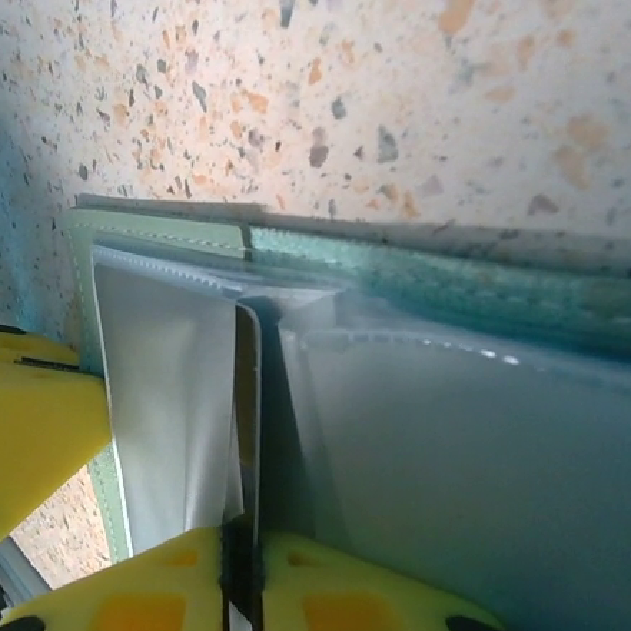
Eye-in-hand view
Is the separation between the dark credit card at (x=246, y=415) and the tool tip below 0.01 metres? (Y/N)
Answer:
N
